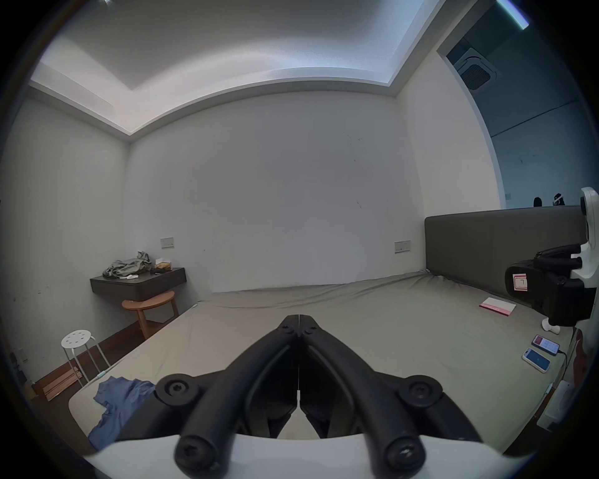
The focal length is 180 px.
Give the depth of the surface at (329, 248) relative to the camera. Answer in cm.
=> ~142.9 cm
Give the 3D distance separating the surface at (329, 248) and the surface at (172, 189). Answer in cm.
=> ~159.9 cm
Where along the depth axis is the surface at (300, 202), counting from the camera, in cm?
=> ~141.1 cm
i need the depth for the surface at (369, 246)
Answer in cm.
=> ~142.9 cm
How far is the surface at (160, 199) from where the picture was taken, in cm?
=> ~140.5 cm
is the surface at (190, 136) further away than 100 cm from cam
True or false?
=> true
